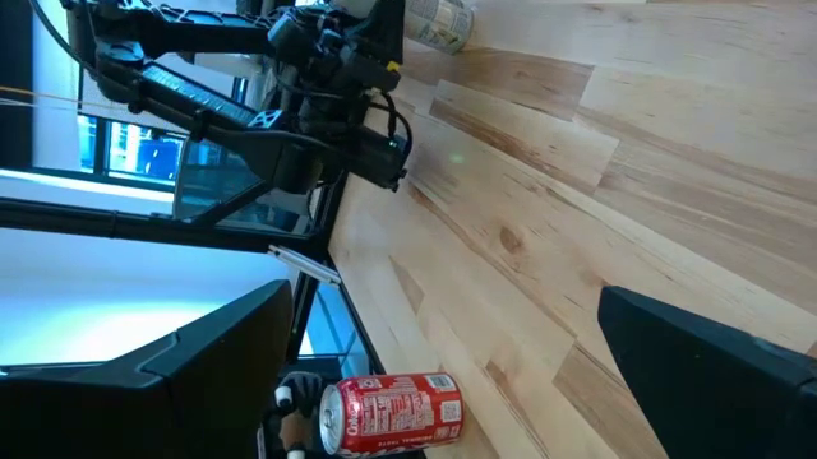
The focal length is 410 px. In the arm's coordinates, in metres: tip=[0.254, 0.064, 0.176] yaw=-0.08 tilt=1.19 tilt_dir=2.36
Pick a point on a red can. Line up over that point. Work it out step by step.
Red can: at (389, 415)
Where the gripper would land: (792, 322)
Offset right in the image ~ -0.252 m
Offset up in the image ~ -0.065 m
Image right, in the arm's axes = (cos(yaw), sin(yaw)) = (cos(-0.08), sin(-0.08)) = (0.997, -0.080)
Image up, in the arm's axes = (-sin(yaw), cos(yaw)) = (0.080, 0.997)
Move = offset right * image right + offset up * image up = -0.252 * (0.997, -0.080) + (-0.065) * (0.080, 0.997) = (-0.256, -0.045) m
Goal = tip + move = (0.254, 0.064) + (-0.256, -0.045) = (-0.002, 0.019) m
Length of the move = sqrt((-0.256)**2 + (-0.045)**2) = 0.260 m
Lined up before the move (within 0.02 m)? 0.260 >= 0.02, so no
